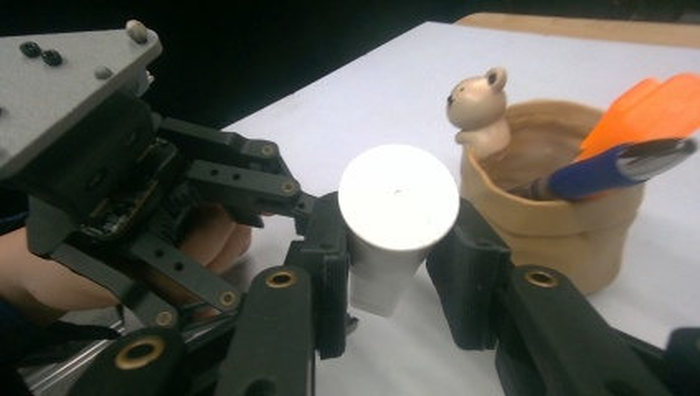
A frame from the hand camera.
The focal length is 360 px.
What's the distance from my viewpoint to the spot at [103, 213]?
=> 14.1 cm
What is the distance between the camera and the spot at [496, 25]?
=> 52.7 cm
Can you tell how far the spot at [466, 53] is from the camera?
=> 43.8 cm
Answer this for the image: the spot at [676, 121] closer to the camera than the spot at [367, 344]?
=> yep
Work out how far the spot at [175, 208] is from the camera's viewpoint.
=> 16.0 cm
